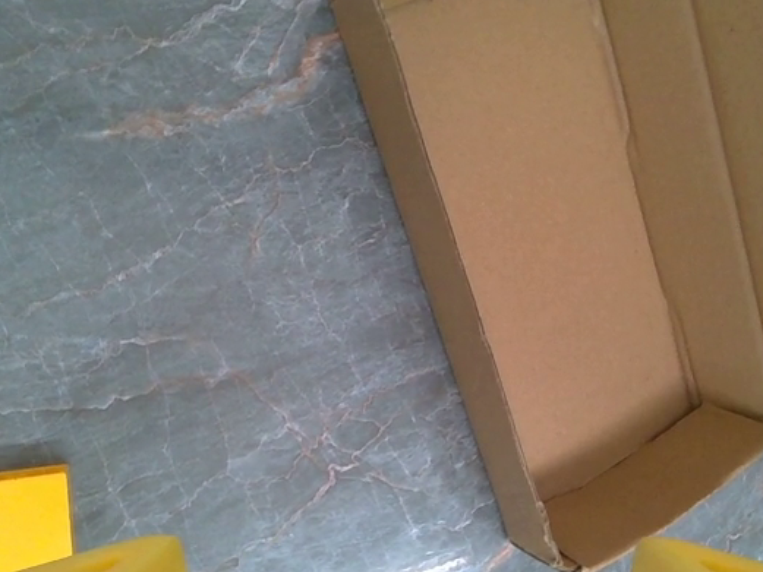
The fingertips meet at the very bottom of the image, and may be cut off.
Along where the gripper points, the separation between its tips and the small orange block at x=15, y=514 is 0.080 metres.
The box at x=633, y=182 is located 0.299 metres from the end effector's fingertips.
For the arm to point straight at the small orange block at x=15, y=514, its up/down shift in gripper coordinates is 0.063 metres down.
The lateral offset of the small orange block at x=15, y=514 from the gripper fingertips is 0.134 metres left.
